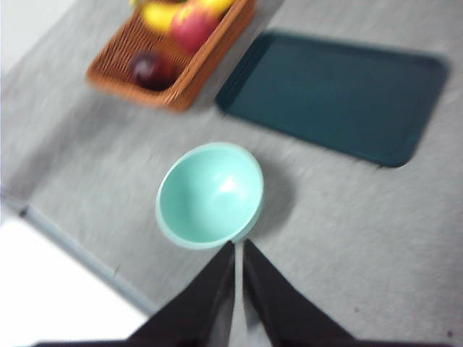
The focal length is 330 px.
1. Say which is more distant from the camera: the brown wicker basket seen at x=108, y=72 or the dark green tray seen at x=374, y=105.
The brown wicker basket
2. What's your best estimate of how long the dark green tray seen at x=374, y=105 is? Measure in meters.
Around 0.267 m
